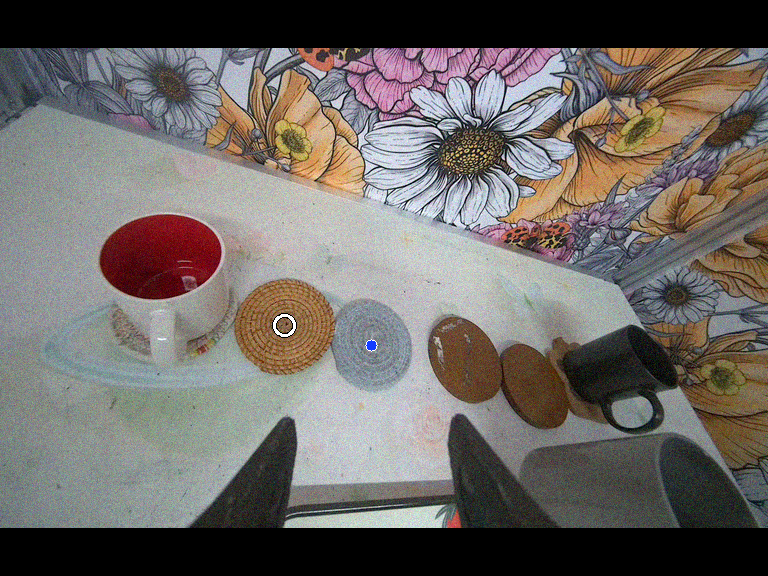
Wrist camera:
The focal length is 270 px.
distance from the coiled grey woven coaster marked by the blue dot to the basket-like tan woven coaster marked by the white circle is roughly 104 millimetres
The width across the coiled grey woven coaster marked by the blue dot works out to 101 millimetres.
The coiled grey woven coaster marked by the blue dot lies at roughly 331 millimetres from the camera.
